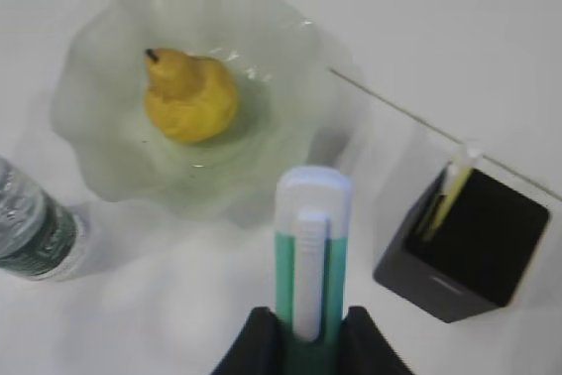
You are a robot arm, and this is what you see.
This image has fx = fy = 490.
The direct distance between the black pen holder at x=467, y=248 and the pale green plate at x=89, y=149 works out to 11.4 inches.
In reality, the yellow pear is 2.8 inches wide.
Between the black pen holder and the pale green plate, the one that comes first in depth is the black pen holder.
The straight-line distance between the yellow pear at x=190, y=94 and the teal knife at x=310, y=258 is 11.9 inches.
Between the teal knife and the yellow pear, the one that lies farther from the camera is the yellow pear.
